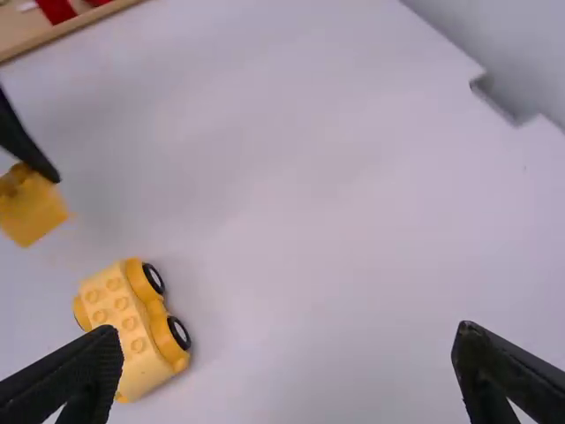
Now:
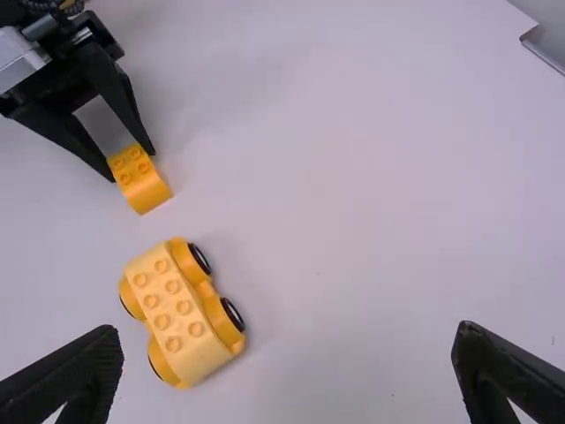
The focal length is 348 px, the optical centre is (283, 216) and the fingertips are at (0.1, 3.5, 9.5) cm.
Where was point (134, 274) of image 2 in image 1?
[87, 290]
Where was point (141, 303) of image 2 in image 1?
[91, 318]
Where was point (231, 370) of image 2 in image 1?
[174, 386]
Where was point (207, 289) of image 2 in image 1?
[156, 307]
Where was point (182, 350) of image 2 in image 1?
[123, 364]
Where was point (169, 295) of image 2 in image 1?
[116, 312]
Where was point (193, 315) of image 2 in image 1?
[137, 332]
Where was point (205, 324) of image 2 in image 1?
[147, 341]
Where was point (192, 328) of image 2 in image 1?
[134, 343]
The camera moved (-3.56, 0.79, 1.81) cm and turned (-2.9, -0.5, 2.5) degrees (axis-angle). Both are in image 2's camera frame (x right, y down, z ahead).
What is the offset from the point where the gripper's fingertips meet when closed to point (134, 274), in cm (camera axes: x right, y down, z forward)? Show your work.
Match in image 1: (87, 290)
Lens distortion: small
Without the rotation = (87, 290) rotated by (2.9, 0.5, -2.5) degrees = (96, 280)
Shift in x = 96 − 134 = -38 px
Pixels from centre = 96 − 283 = -187 px
Depth = (focal length × move right − pixels from centre × move ahead) ÷ shift = (348 × (-3.56) − (-187) × 1.81) ÷ (-38) = (-1238.88 − (-338.47)) ÷ (-38) = -900.41 ÷ (-38) = 23.7 cm
Right of the camera = (x − centre x) × depth ÷ focal length = (134 − 283) × 23.7 ÷ 348 = -10.1 cm
Down from the camera = (y − centre y) × depth ÷ focal length = (274 − 216) × 23.7 ÷ 348 = 3.9 cm
From the fingertips = (right, down, depth) − fingertips = (-10.1, 3.9, 23.7) − (0.1, 3.5, 9.5) = (-10.2, 0.4, 14.2) cm
Would the fingertips close on that exact spot? no
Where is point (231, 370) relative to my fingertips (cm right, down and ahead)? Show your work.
Match in image 1: (174, 386)
Lens distortion: small
Without the rotation = (174, 386) rotated by (2.9, 0.5, -2.5) degrees = (187, 369)
Shift in x = 187 − 231 = -44 px
Pixels from centre = 187 − 283 = -96 px
Depth = (focal length × move right − pixels from centre × move ahead) ÷ shift = (348 × (-3.56) − (-96) × 1.81) ÷ (-44) = (-1238.88 − (-173.76)) ÷ (-44) = -1065.12 ÷ (-44) = 24.2 cm
Right of the camera ≈ -3.7 cm
Down from the camera ≈ 10.9 cm
From the fingertips = (right, down, depth) − fingertips = (-3.7, 10.9, 24.2) − (0.1, 3.5, 9.5) = (-3.8, 7.4, 14.7) cm
Would the fingertips close on that exact spot? no
